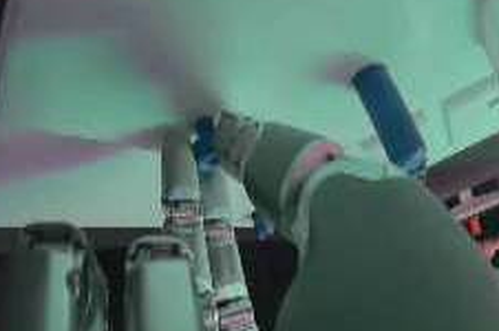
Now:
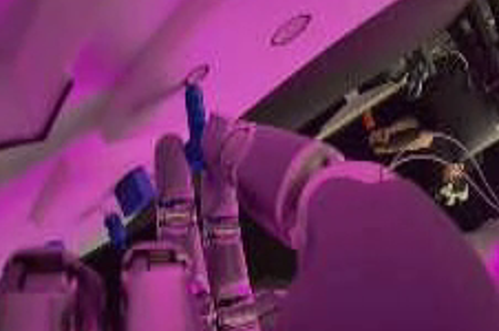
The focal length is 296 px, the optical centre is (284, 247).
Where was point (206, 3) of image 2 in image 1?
out of view
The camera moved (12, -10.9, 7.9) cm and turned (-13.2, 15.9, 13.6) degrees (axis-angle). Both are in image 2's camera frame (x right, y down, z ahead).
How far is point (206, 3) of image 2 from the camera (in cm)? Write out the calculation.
Match in image 1: out of view, so can't triangulate
Depth ~ 8.1 cm
